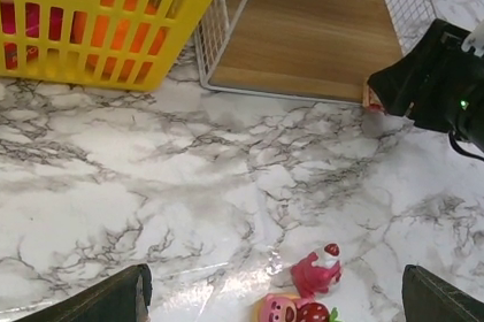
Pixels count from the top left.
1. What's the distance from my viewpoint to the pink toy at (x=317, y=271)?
0.401 metres
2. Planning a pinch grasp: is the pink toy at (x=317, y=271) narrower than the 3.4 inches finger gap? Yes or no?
yes
